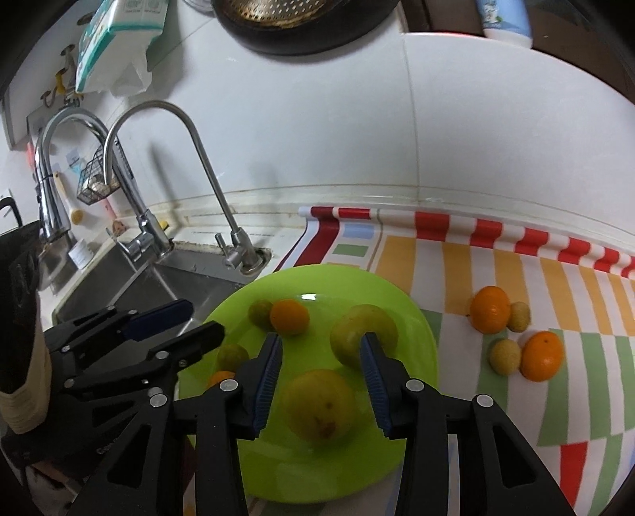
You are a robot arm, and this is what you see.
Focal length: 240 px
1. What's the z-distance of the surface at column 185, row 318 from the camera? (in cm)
Approximately 16.2 centimetres.
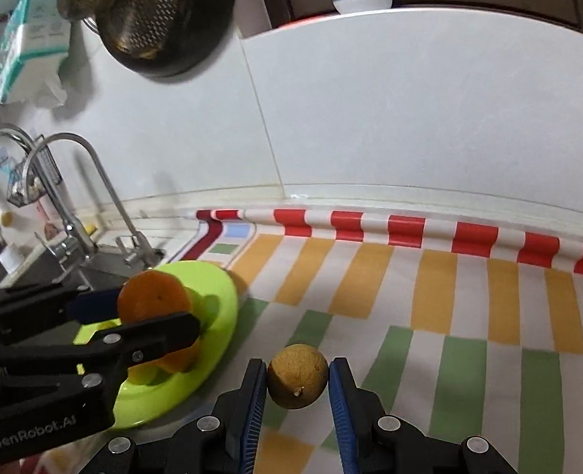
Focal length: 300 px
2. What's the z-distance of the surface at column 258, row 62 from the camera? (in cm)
Approximately 28.7 centimetres.
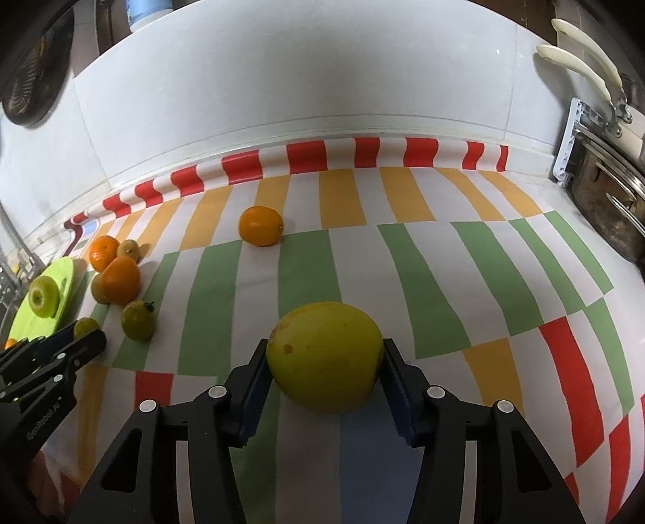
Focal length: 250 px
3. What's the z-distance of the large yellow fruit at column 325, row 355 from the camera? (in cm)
Approximately 7.9 centimetres.
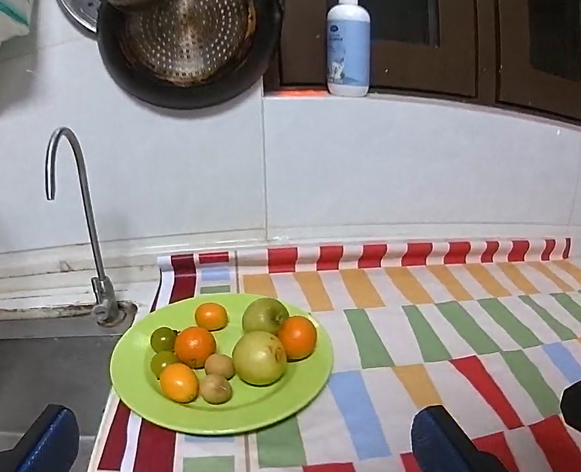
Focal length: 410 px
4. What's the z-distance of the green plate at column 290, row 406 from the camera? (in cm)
Approximately 31.6 centimetres.
